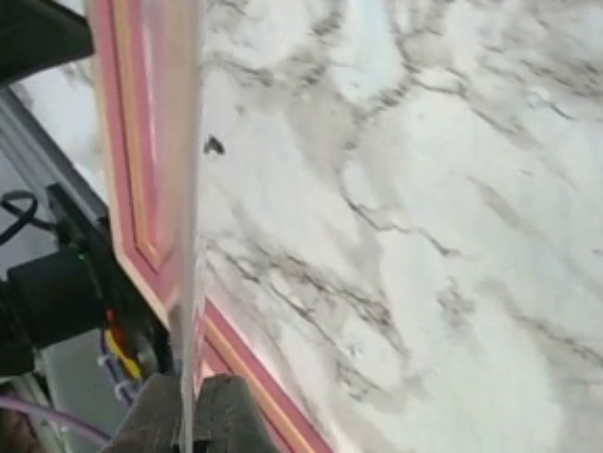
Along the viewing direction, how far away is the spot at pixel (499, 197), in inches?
8.5
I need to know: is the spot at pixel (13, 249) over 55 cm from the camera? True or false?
True.
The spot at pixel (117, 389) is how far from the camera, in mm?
659
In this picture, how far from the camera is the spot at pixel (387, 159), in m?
0.253
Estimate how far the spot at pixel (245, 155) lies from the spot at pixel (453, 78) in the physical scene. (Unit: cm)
13.3
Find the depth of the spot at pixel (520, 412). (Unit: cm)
23.6
